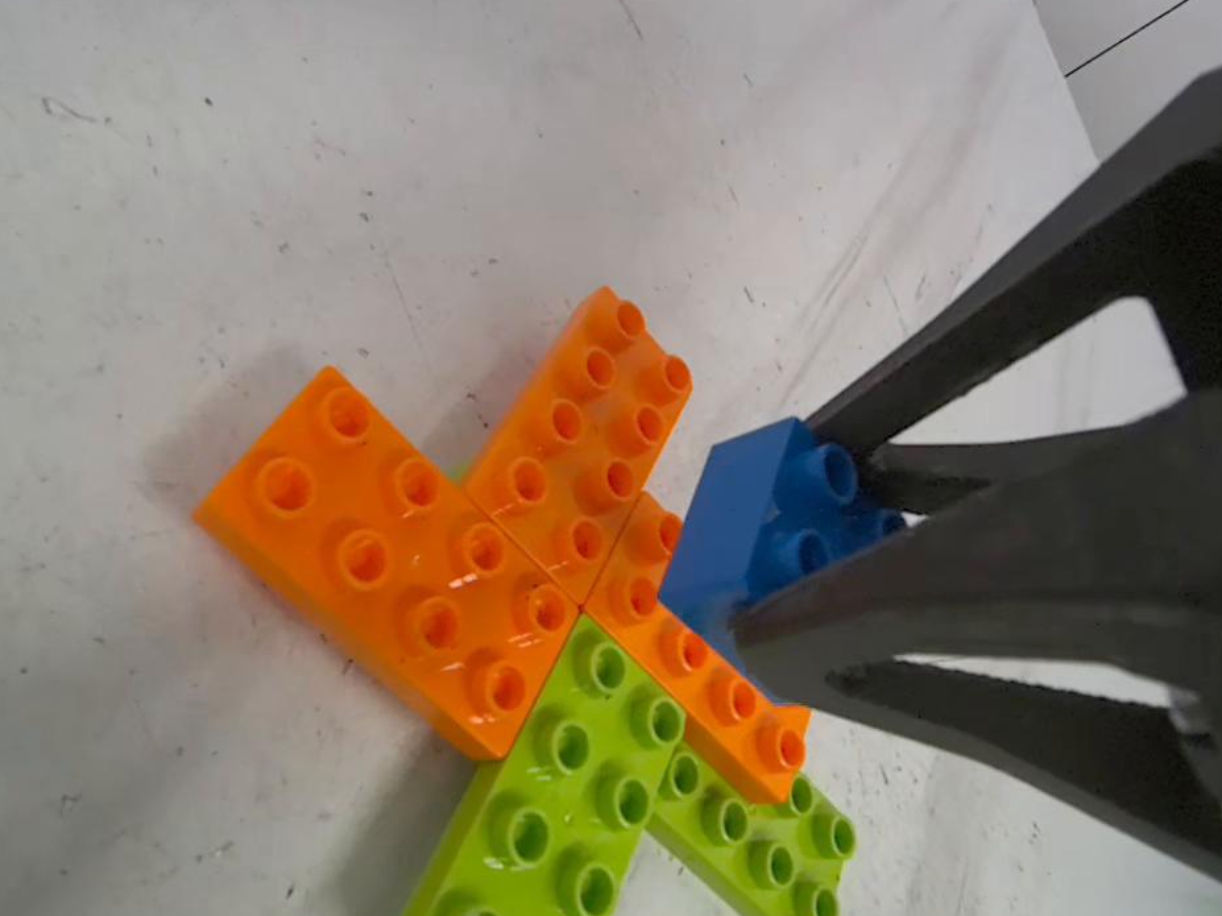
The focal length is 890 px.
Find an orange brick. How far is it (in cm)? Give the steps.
Position in the image: (339, 512)
Endpoints: (260, 439), (538, 687)
Size in pixels = √((538 − 260)² + (687 − 439)²) = 373 px
Real size ≈ 6.0 cm
Depth = focal length × real size ÷ size in pixels = 890 × 6.0 ÷ 373 = 14.3 cm
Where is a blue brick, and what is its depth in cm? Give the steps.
Position in the image: (778, 517)
Endpoints: (666, 604), (847, 455)
Size in pixels = √((847 − 666)² + (604 − 455)²) = 234 px
Real size ≈ 3.7 cm
Depth = focal length × real size ÷ size in pixels = 890 × 3.7 ÷ 234 = 14.1 cm
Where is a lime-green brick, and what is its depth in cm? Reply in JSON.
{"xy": [550, 820], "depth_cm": 14.9}
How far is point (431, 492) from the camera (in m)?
0.150
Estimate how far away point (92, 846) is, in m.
0.126
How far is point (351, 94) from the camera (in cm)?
19.0
